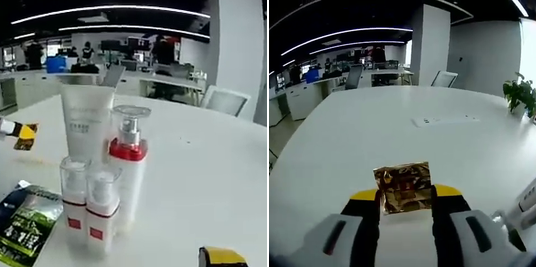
* **direct distance the green sachet at (19, 226)–the tall white tube at (87, 122):** 0.181 meters
* **real distance the red collar at (127, 151) to the point at (238, 116):** 1.435 meters
* **the red collar at (127, 151) z-depth:** 0.200 meters
* **distance between the point at (136, 228) and the point at (234, 156):** 0.413 meters
* **farther item, the green sachet at (19, 226) vs the point at (234, 156):** the point at (234, 156)
* **line length the point at (203, 51) to the point at (212, 84):** 3.275 meters
* **the point at (136, 228) vs the tall white tube at (87, 122) farther:** the point at (136, 228)
